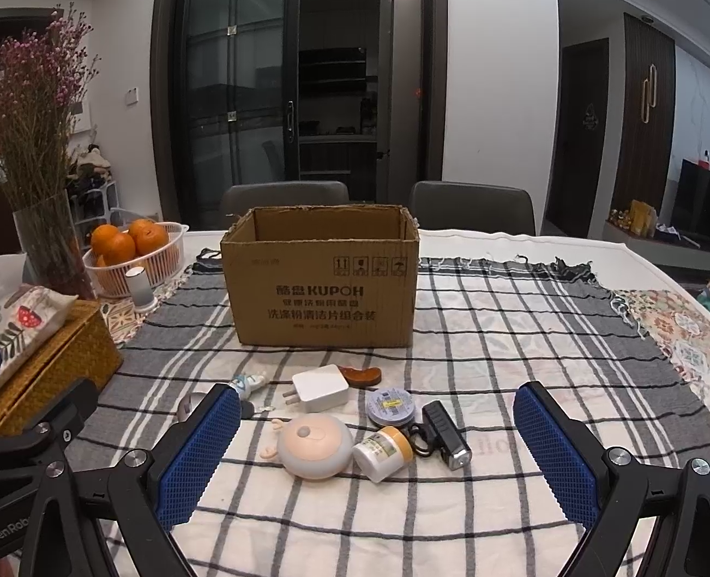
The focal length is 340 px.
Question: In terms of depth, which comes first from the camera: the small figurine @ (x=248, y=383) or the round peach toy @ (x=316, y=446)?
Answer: the round peach toy

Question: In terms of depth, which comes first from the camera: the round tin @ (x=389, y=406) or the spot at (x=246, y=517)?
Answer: the spot at (x=246, y=517)

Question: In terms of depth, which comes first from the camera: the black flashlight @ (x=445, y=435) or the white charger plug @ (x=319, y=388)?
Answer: the black flashlight

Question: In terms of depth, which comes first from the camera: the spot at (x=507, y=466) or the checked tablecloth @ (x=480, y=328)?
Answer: the spot at (x=507, y=466)

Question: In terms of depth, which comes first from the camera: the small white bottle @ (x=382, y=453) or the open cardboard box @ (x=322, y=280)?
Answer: the small white bottle

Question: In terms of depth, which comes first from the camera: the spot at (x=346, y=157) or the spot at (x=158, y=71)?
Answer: the spot at (x=158, y=71)

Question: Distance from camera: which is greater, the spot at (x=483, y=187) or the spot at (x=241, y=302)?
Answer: the spot at (x=483, y=187)

